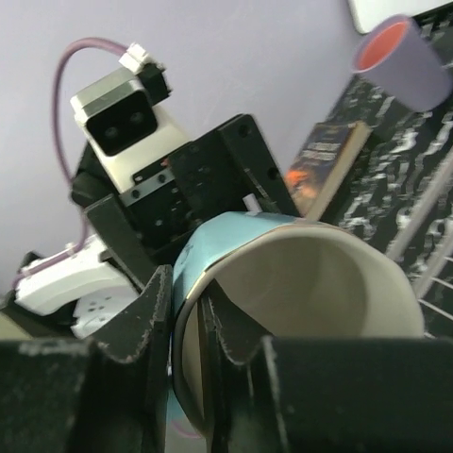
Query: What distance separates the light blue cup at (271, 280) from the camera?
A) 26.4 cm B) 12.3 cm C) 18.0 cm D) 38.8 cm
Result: C) 18.0 cm
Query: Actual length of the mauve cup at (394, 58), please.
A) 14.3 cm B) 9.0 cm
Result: A) 14.3 cm
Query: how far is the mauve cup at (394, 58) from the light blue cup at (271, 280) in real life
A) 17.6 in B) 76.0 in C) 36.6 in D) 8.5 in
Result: A) 17.6 in
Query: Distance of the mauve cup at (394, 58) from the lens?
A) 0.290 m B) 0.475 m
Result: B) 0.475 m
